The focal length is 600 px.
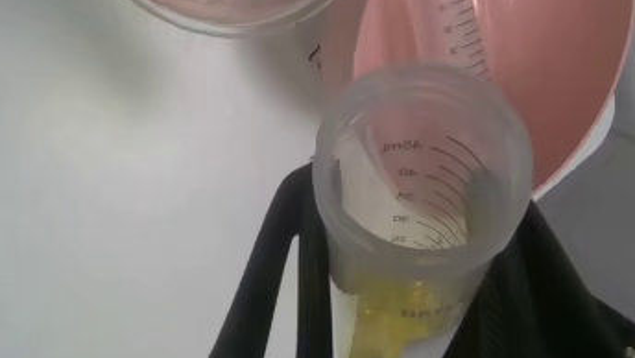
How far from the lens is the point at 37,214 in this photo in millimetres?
249

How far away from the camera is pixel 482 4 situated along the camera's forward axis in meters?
0.29

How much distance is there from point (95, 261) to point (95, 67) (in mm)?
86

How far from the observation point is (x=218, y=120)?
0.27 metres

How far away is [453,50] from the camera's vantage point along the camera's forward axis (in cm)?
29.6

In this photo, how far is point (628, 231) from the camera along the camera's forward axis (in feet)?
1.74

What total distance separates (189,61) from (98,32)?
3.7cm

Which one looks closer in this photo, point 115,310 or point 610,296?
point 115,310

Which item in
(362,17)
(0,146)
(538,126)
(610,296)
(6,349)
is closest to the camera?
(362,17)

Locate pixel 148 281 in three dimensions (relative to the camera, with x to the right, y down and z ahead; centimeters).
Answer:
(-7.9, 4.9, 28.6)

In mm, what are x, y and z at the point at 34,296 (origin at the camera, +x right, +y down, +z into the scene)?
(-121, 51, 261)

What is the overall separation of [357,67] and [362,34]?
1.1 cm

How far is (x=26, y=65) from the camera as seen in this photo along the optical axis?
0.23 m

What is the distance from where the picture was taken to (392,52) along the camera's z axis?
0.29 meters

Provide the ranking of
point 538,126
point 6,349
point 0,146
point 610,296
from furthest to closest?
point 610,296
point 538,126
point 6,349
point 0,146

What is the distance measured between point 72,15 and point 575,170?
453 mm

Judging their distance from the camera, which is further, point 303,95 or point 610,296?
point 610,296

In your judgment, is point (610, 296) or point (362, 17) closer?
point (362, 17)

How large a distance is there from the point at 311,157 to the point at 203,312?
0.10 meters

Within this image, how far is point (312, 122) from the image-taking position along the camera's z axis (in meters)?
0.29

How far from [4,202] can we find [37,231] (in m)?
0.02

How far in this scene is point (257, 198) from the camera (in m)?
0.30

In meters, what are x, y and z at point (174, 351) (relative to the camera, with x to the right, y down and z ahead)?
(-0.073, 0.089, 0.309)
